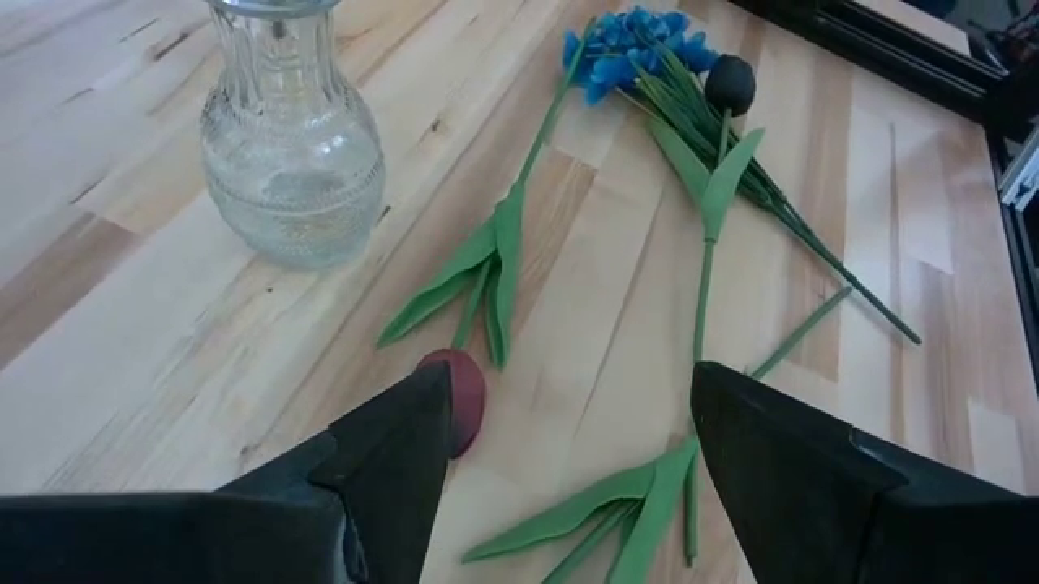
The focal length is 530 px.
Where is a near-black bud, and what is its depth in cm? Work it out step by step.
Position in the image: (732, 81)
Endpoints: (721, 110), (741, 59)
Size in pixels = √((741 - 721)² + (110 - 59)²) = 55 px
Actual size ≈ 3.8 cm
Depth = focal length × actual size / size in pixels = 530 × 3.8 / 55 = 36.6 cm
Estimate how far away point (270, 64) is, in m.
0.171
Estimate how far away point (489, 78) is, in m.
0.363
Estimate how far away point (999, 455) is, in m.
0.306
